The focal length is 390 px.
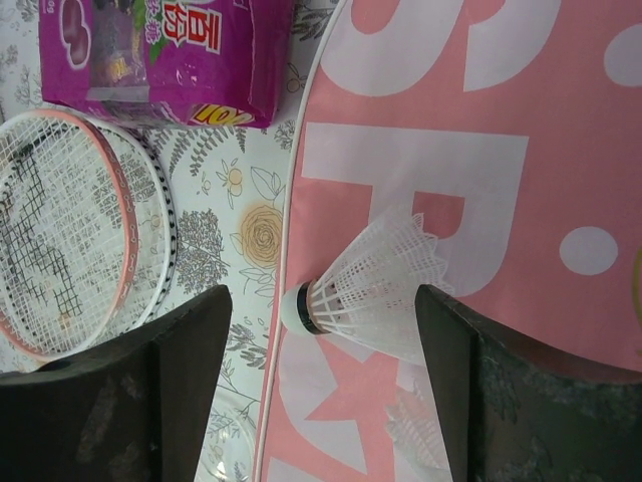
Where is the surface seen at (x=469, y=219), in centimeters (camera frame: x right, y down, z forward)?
(6.3, -1.1, 17.2)

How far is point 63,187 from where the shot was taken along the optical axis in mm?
319

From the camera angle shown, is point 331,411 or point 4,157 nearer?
point 331,411

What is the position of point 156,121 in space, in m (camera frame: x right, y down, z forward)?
(-0.092, -0.068, 0.214)

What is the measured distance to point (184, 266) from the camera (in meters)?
0.28

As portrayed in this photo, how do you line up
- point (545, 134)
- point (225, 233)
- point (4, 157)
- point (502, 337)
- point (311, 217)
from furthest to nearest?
point (4, 157) → point (225, 233) → point (311, 217) → point (545, 134) → point (502, 337)

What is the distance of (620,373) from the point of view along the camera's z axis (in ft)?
0.22

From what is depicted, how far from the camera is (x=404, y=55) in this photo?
172 millimetres

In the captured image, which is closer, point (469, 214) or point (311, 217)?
point (469, 214)

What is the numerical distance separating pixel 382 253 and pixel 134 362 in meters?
0.13

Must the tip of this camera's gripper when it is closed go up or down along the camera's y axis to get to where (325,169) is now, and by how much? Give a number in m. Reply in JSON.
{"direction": "up", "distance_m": 0.057}

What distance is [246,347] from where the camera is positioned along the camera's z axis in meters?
0.26

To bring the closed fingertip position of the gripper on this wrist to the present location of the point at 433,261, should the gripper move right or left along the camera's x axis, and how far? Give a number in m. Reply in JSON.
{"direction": "right", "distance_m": 0.052}

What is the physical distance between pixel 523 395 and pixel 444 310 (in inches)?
1.83

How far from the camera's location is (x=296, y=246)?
0.690 ft

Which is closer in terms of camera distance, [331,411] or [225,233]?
[331,411]

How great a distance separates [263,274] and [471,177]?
0.449ft

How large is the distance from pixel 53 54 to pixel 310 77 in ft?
0.51

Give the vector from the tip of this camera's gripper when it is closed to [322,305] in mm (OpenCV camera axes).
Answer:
(1, 10, 39)

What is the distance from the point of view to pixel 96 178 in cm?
30.9

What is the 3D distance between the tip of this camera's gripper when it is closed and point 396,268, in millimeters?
49

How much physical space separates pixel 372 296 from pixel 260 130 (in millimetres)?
125

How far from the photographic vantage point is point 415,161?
7.02 inches

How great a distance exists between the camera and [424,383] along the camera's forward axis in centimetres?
18.7

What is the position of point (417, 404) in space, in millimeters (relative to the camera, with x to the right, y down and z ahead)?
(45, 77, 189)

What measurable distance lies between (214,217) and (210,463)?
179mm

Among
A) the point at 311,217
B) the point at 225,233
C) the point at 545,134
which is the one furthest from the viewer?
the point at 225,233
